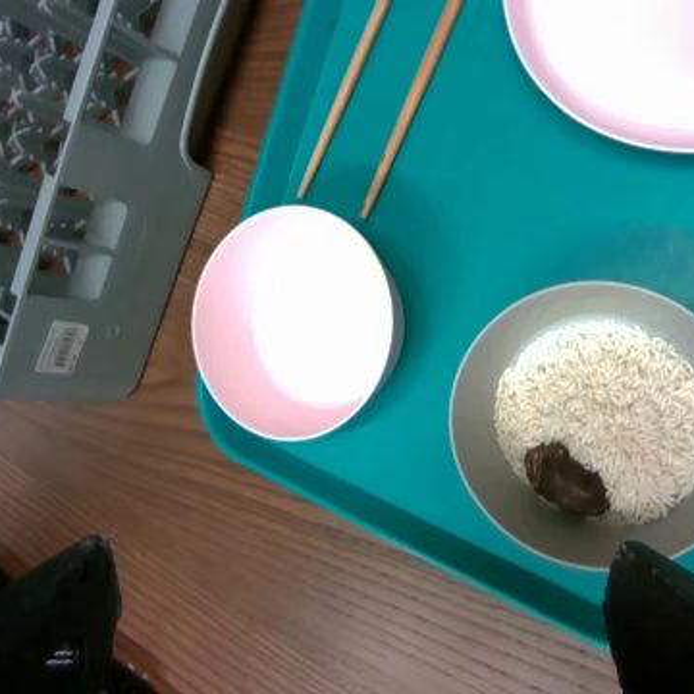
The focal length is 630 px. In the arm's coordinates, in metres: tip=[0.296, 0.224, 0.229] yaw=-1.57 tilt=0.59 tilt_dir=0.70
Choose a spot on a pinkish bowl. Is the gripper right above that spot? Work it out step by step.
Pinkish bowl: pixel (297, 309)
Spot straight below the gripper: (546, 425)
Offset right in the picture ≈ -0.139 m
Offset up in the picture ≈ 0.058 m
Picture right, in the arm's axes = (cos(yaw), sin(yaw)) = (cos(-1.57), sin(-1.57)) = (0.001, -1.000)
Picture up, in the arm's axes = (-sin(yaw), cos(yaw)) = (1.000, 0.001)
Move = offset right × picture right + offset up × picture up = -0.139 × (0.001, -1.000) + 0.058 × (1.000, 0.001) = (0.058, 0.139) m
Target = tip + move = (0.296, 0.224) + (0.058, 0.139) = (0.354, 0.363) m
Distance to move = √(0.058² + 0.139²) = 0.151 m
Lined up (within 0.02 m)? 0.151 ≥ 0.02, so no
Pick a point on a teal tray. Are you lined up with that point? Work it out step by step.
Teal tray: pixel (529, 205)
Spot straight below the gripper: (546, 425)
Offset right in the picture ≈ -0.010 m
Offset up in the picture ≈ 0.108 m
Picture right, in the arm's axes = (cos(yaw), sin(yaw)) = (cos(-1.57), sin(-1.57)) = (0.001, -1.000)
Picture up, in the arm's axes = (-sin(yaw), cos(yaw)) = (1.000, 0.001)
Move = offset right × picture right + offset up × picture up = -0.010 × (0.001, -1.000) + 0.108 × (1.000, 0.001) = (0.108, 0.010) m
Target = tip + move = (0.296, 0.224) + (0.108, 0.010) = (0.404, 0.234) m
Distance to move = √(0.108² + 0.010²) = 0.108 m
Lined up (within 0.02 m)? 0.108 ≥ 0.02, so no
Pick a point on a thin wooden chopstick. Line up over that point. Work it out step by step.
Thin wooden chopstick: pixel (423, 87)
Spot straight below the gripper: (546, 425)
Offset right in the picture ≈ -0.066 m
Offset up in the picture ≈ 0.176 m
Picture right, in the arm's axes = (cos(yaw), sin(yaw)) = (cos(-1.57), sin(-1.57)) = (0.001, -1.000)
Picture up, in the arm's axes = (-sin(yaw), cos(yaw)) = (1.000, 0.001)
Move = offset right × picture right + offset up × picture up = -0.066 × (0.001, -1.000) + 0.176 × (1.000, 0.001) = (0.176, 0.066) m
Target = tip + move = (0.296, 0.224) + (0.176, 0.066) = (0.472, 0.290) m
Distance to move = √(0.176² + 0.066²) = 0.188 m
Already lined up (within 0.02 m)? 0.188 ≥ 0.02, so no
